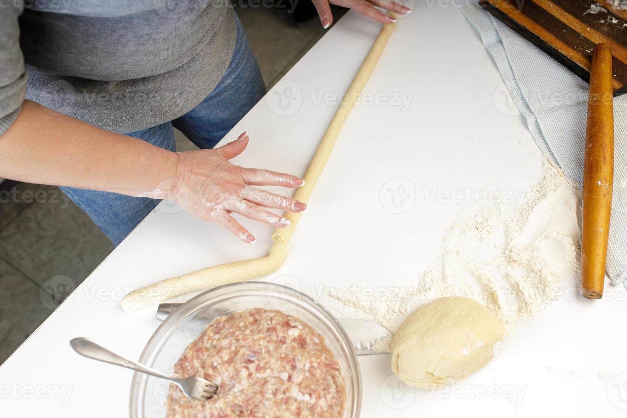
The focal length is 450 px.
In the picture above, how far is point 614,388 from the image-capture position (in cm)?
74

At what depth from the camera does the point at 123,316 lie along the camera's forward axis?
2.74 feet

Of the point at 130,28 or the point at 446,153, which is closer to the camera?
the point at 130,28

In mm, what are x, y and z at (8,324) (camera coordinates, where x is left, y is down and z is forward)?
(1190, 450, 1768)

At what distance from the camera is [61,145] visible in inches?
27.6

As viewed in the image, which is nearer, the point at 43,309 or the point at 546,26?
the point at 546,26

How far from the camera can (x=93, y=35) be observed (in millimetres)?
746

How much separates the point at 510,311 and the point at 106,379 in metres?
0.72

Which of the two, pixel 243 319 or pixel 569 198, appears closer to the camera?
pixel 243 319

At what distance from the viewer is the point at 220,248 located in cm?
91

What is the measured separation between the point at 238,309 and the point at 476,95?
724 millimetres

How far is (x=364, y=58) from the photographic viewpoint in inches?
44.5

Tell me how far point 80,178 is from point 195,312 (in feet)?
0.95

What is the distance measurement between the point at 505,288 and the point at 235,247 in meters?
0.52

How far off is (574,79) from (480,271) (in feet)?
1.75

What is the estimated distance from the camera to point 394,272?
859 mm

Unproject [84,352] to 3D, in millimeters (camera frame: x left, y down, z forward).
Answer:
(324, 203, 640)

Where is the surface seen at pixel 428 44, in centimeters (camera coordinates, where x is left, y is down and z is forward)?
(-29, -42, 114)

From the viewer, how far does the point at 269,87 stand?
7.38 ft

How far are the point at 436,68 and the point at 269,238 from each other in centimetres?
59

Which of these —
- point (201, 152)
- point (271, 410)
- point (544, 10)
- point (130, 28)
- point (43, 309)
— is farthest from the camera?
point (43, 309)

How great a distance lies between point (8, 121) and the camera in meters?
0.62

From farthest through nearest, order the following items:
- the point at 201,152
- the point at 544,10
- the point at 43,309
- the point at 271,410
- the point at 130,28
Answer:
the point at 43,309 → the point at 544,10 → the point at 201,152 → the point at 130,28 → the point at 271,410
